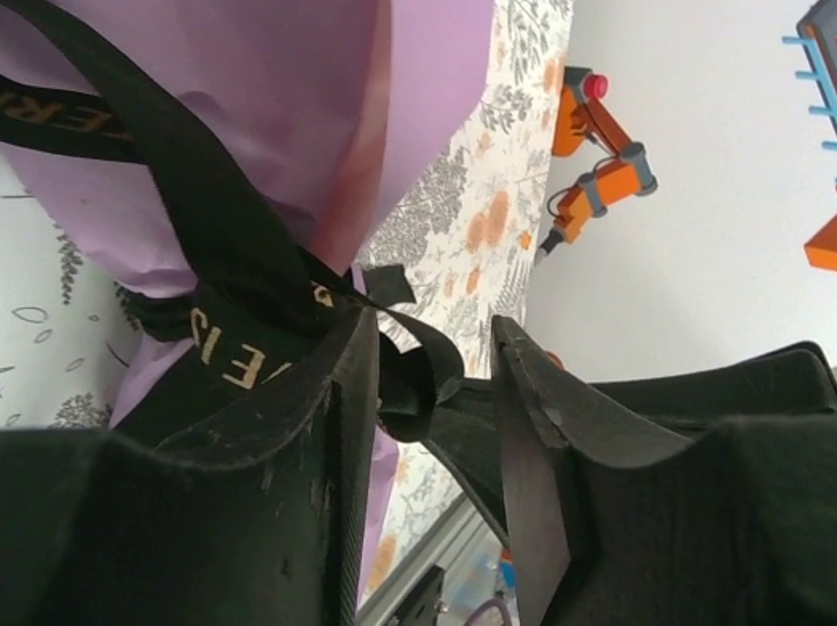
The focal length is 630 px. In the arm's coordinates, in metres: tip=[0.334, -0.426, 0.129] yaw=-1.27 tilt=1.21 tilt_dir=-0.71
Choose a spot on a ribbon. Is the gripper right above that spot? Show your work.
Ribbon: pixel (161, 156)
Spot straight below the gripper: (110, 255)
Offset right in the image ≈ -0.028 m, after correcting for the viewing angle (in raw pixels, the point is right of the landing spot)
Offset up in the image ≈ 0.041 m
Image right, in the arm's axes = (cos(yaw), sin(yaw)) = (cos(-1.27), sin(-1.27)) = (0.296, -0.955)
Image up, in the arm's axes = (-sin(yaw), cos(yaw)) = (0.955, 0.296)
Move = offset right * image right + offset up * image up = -0.028 * (0.296, -0.955) + 0.041 * (0.955, 0.296) = (0.031, 0.039) m
Target = tip + move = (0.334, -0.426) + (0.031, 0.039) = (0.365, -0.387) m
Distance to move = sqrt(0.031^2 + 0.039^2) = 0.050 m
Lined up (within 0.02 m)? 0.050 >= 0.02, so no
